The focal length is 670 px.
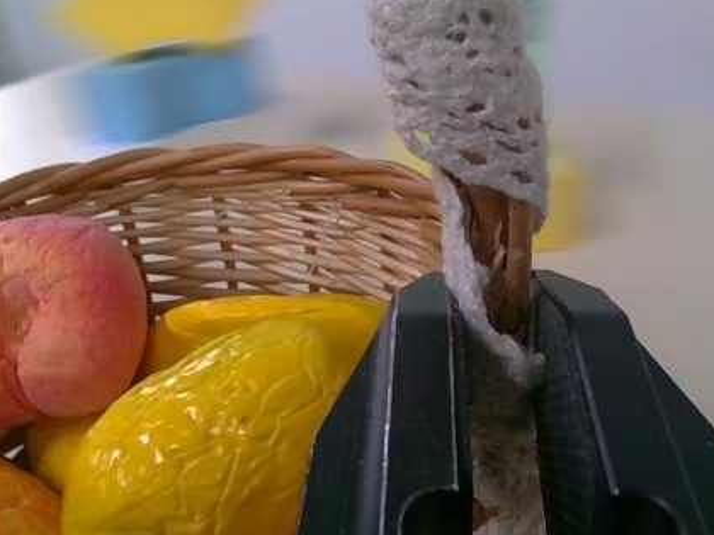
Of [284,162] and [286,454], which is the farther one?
[284,162]

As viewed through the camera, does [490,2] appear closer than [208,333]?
Yes

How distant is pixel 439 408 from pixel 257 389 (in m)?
0.096

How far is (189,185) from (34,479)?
10.3cm

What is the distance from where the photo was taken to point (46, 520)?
6.56 inches

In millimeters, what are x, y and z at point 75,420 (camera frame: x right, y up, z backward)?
(-79, -43, -196)

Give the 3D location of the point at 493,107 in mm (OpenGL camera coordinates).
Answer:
(16, 19, -79)

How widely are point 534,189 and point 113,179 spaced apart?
188 mm

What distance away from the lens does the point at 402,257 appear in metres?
0.217

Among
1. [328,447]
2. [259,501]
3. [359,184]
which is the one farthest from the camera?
[359,184]

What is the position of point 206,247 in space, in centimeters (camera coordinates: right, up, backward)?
(-5.3, 0.7, -24.5)

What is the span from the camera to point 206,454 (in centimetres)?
14.5

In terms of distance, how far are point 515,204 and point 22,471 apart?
0.562ft

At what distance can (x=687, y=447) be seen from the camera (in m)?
0.060

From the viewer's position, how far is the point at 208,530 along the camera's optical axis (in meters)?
0.142

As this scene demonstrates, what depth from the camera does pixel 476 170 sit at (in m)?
0.079

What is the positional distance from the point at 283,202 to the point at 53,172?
7.7 centimetres

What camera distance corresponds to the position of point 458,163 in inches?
3.14

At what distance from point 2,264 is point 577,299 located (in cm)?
16.7

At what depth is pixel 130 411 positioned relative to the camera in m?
0.157

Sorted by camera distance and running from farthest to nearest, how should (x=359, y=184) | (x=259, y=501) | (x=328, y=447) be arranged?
(x=359, y=184) > (x=259, y=501) > (x=328, y=447)

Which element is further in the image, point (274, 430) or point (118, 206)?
point (118, 206)

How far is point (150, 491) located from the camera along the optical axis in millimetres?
142
